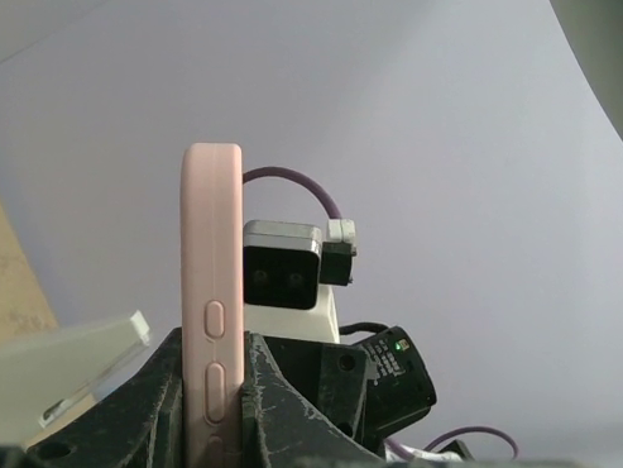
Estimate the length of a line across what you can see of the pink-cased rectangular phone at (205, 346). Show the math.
Actual span ≈ 1.2 cm
Opposite edges: (181, 347), (242, 346)
Span in pixels = √((242 - 181)² + (347 - 346)²) = 61 px
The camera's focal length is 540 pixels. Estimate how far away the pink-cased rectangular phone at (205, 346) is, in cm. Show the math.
Depth = focal length × actual span / span in pixels = 540 × 1.2 / 61 = 10.6 cm
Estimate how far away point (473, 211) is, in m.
0.82
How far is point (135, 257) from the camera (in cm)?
85.5
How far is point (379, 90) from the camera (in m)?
0.84
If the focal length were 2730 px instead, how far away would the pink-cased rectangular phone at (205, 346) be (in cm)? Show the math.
Depth = focal length × actual span / span in pixels = 2730 × 1.2 / 61 = 53.7 cm
